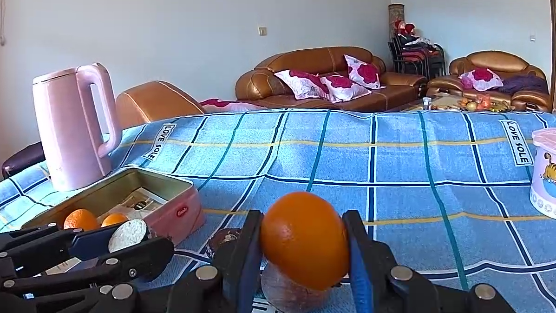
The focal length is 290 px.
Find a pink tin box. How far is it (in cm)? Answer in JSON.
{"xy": [179, 217], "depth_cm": 26.9}
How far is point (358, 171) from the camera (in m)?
0.377
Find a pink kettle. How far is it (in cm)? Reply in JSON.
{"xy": [76, 152], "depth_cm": 39.2}
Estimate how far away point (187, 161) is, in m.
0.449
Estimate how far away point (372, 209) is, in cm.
29.9
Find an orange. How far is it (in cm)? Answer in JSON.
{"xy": [303, 234], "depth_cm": 9.7}
